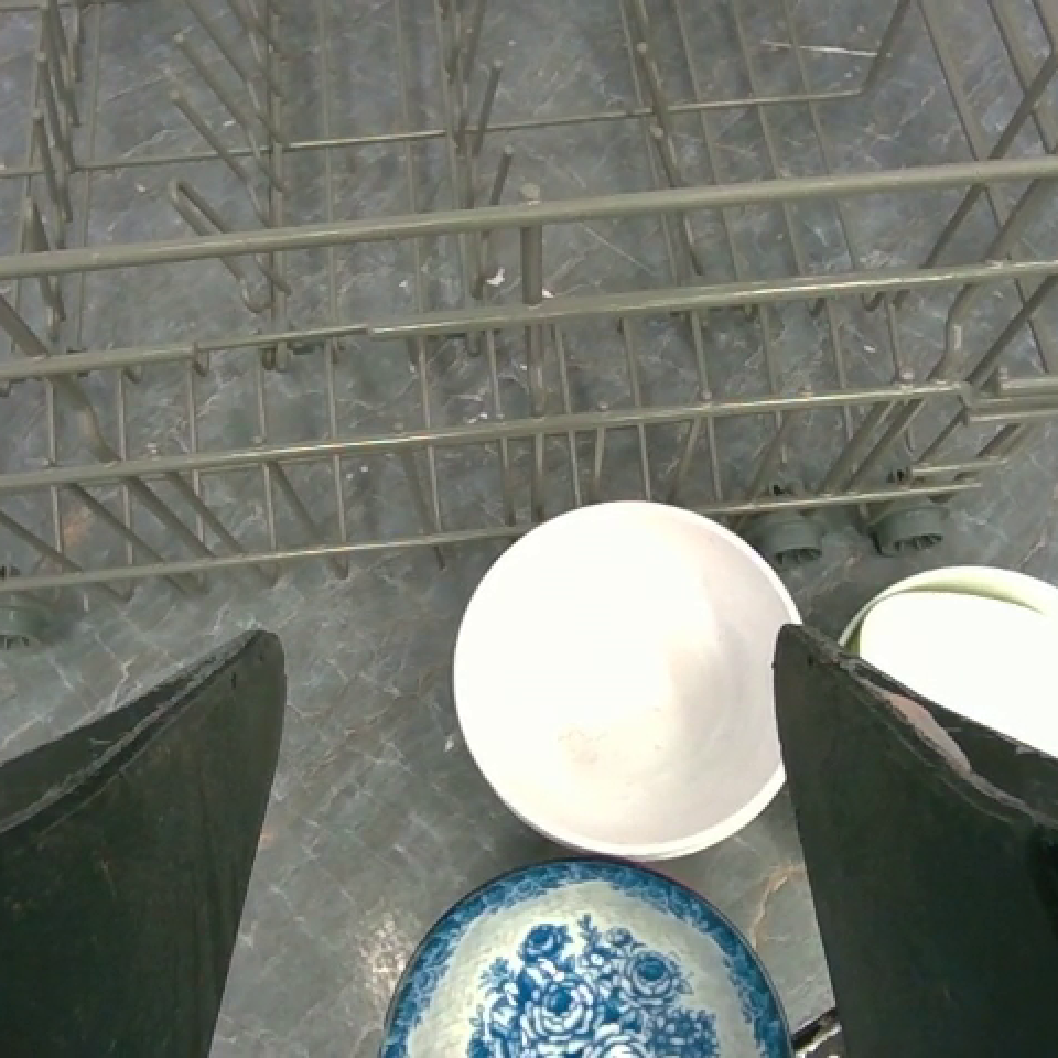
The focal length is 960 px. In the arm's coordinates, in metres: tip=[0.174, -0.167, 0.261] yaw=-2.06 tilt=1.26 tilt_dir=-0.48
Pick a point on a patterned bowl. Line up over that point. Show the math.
Patterned bowl: at (583, 964)
Where the gripper would land: (549, 779)
Error right in the image: about 0.009 m
Error up in the image: about -0.055 m
Image right, in the arm's axes = (cos(yaw), sin(yaw)) = (cos(-2.06), sin(-2.06)) = (-0.470, -0.883)
Image up, in the arm's axes = (-sin(yaw), cos(yaw)) = (0.883, -0.470)
Move = error right * image right + error up * image up = 0.009 * (-0.470, -0.883) + (-0.055) * (0.883, -0.470) = (-0.053, 0.018) m
New position = tip + move = (0.174, -0.167) + (-0.053, 0.018) = (0.121, -0.149) m
Length of the move = sqrt((-0.053)^2 + 0.018^2) = 0.056 m
Already lined up (within 0.02 m)? 0.056 >= 0.02, so no
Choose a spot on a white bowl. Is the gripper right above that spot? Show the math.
White bowl: at (629, 611)
Where the gripper would land: (549, 779)
Error right in the image: about 0.028 m
Error up in the image: about 0.059 m
Image right, in the arm's axes = (cos(yaw), sin(yaw)) = (cos(-2.06), sin(-2.06)) = (-0.470, -0.883)
Image up, in the arm's axes = (-sin(yaw), cos(yaw)) = (0.883, -0.470)
Move = error right * image right + error up * image up = 0.028 * (-0.470, -0.883) + 0.059 * (0.883, -0.470) = (0.039, -0.052) m
New position = tip + move = (0.174, -0.167) + (0.039, -0.052) = (0.213, -0.219) m
Length of the move = sqrt(0.039^2 + (-0.052)^2) = 0.065 m
Lined up (within 0.02 m)? 0.065 >= 0.02, so no
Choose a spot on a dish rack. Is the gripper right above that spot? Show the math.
Dish rack: at (389, 274)
Where the gripper would land: (549, 779)
Error right in the image: about -0.078 m
Error up in the image: about 0.257 m
Image right, in the arm's axes = (cos(yaw), sin(yaw)) = (cos(-2.06), sin(-2.06)) = (-0.470, -0.883)
Image up, in the arm's axes = (-sin(yaw), cos(yaw)) = (0.883, -0.470)
Move = error right * image right + error up * image up = -0.078 * (-0.470, -0.883) + 0.257 * (0.883, -0.470) = (0.264, -0.052) m
New position = tip + move = (0.174, -0.167) + (0.264, -0.052) = (0.438, -0.219) m
Length of the move = sqrt(0.264^2 + (-0.052)^2) = 0.269 m
Lined up (within 0.02 m)? 0.269 >= 0.02, so no
